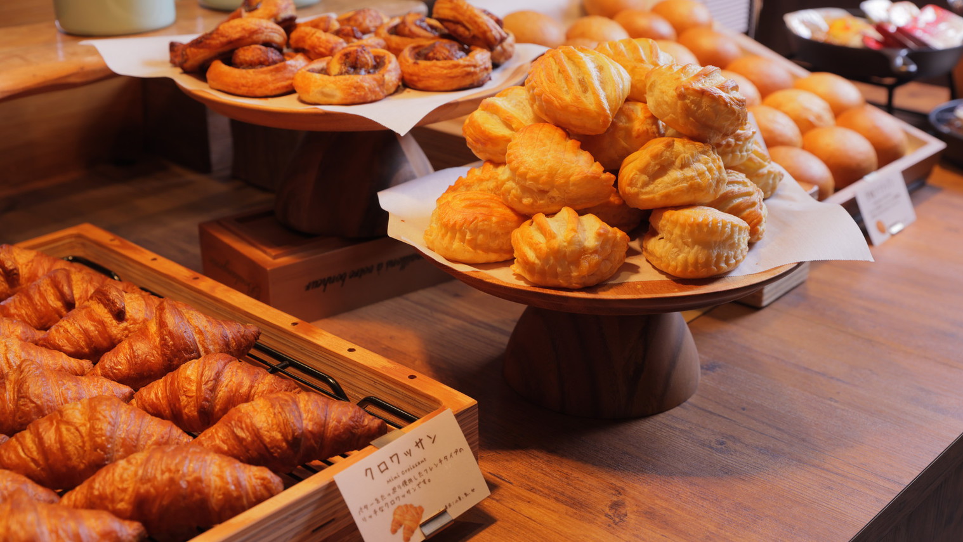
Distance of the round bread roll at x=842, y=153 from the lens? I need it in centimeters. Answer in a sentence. I'd say 127.8 centimeters.
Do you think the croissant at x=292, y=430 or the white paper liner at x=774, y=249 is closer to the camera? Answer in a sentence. It's the croissant.
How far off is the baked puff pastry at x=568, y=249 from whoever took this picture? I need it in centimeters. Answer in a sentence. I'd say 82.2 centimeters.
